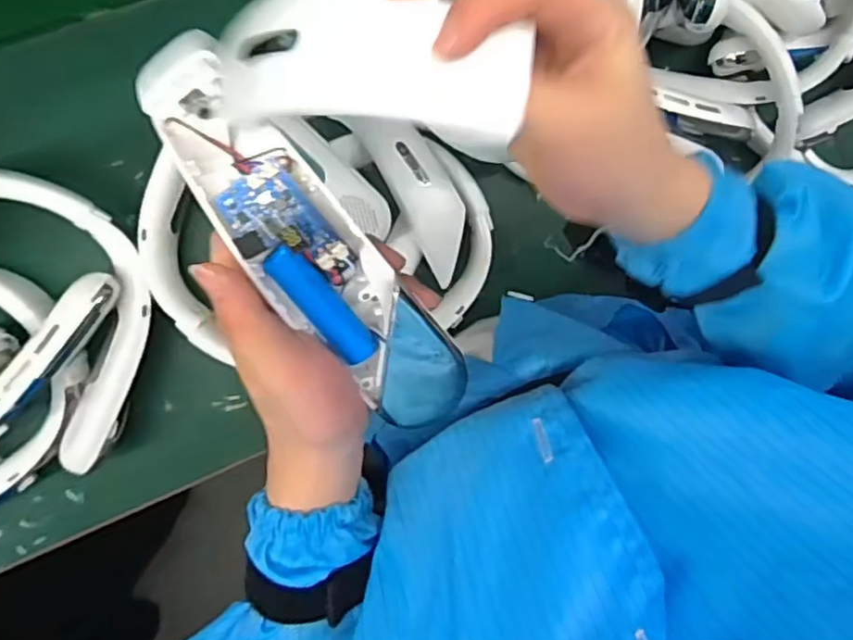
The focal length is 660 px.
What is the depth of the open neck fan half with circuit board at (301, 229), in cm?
31.1
